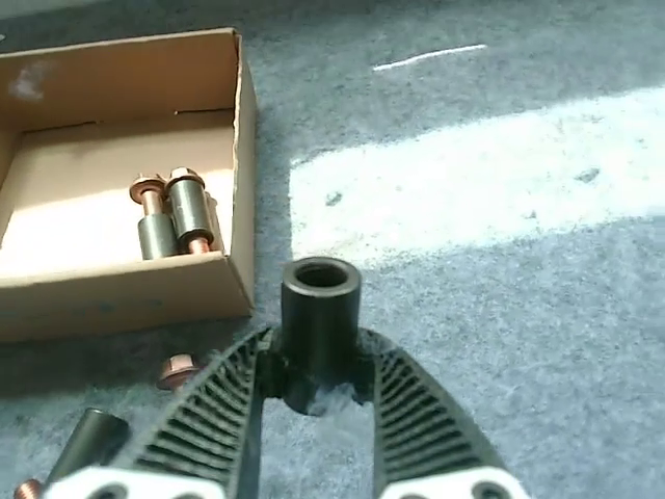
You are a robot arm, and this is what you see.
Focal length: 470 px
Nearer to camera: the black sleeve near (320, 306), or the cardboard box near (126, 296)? The black sleeve.
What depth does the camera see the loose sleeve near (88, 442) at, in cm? About 18.4 cm.
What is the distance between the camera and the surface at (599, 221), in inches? About 9.5 in.
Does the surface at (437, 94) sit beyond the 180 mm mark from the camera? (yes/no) Yes.
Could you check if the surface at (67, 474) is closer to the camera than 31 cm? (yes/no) Yes.
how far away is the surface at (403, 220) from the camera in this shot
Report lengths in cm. About 25.0 cm.
